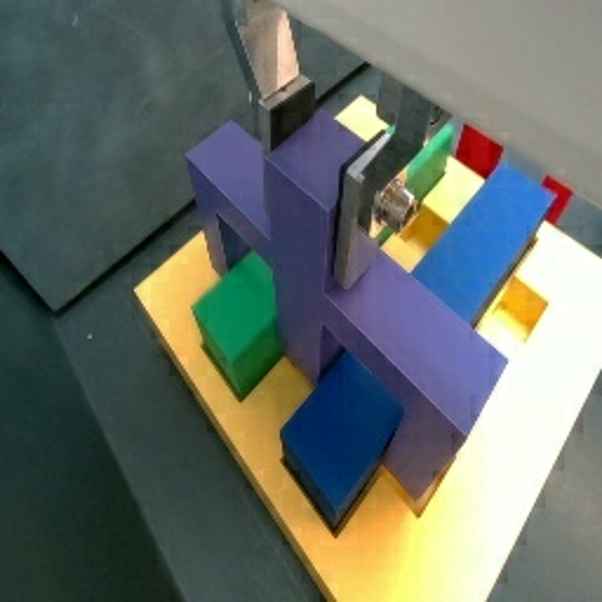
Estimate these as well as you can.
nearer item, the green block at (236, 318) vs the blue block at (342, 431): the blue block
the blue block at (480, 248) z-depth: 20.8 centimetres
